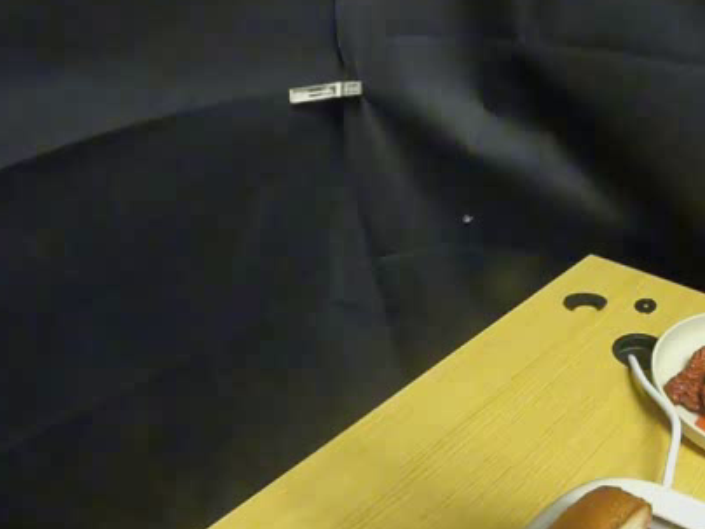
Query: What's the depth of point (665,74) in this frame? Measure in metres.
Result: 0.536
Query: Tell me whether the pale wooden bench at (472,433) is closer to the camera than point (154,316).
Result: Yes.
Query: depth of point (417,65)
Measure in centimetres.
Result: 74.5
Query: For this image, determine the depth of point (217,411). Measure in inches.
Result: 30.3
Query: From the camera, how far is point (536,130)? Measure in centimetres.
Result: 71.0
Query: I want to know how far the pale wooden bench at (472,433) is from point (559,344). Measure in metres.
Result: 0.162
